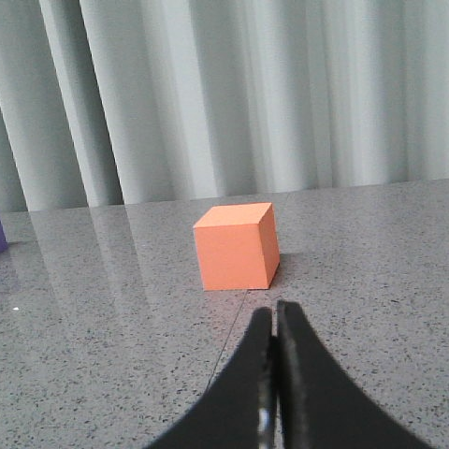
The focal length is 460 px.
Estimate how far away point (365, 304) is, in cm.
36.2
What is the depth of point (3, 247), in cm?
59.8
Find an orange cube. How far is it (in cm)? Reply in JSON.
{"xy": [236, 234], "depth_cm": 39.7}
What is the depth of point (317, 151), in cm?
70.0
